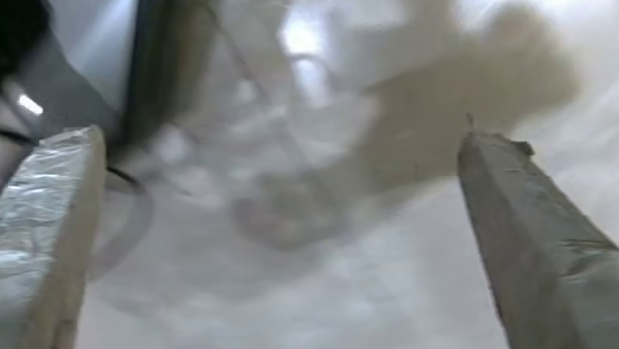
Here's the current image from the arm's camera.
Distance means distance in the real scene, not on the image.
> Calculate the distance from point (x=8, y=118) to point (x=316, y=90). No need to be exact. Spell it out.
three hundred twelve millimetres
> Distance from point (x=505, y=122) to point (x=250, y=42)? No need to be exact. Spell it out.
two hundred seventy-one millimetres
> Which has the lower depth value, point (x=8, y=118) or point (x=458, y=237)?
point (x=8, y=118)
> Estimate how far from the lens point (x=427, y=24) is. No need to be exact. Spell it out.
six hundred twenty-three millimetres
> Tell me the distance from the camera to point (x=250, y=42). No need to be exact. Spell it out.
six hundred seventy-three millimetres
